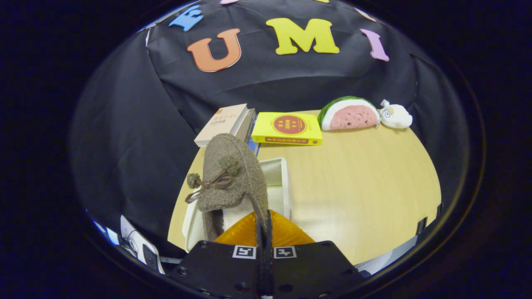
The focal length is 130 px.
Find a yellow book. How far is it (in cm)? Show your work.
Pixel: (281, 128)
Endpoints: (254, 126), (320, 130)
Size in pixels = sqrt((320 - 254)^2 + (130 - 126)^2) = 66 px
Actual size ≈ 26.1 cm
Depth = focal length * actual size / size in pixels = 130 * 26.1 / 66 = 51.4 cm
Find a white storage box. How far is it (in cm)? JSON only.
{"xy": [274, 166], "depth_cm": 28.4}
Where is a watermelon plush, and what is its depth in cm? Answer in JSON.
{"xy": [350, 112], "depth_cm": 44.8}
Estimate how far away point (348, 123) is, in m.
0.470
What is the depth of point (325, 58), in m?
0.504
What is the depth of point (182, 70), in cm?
56.2
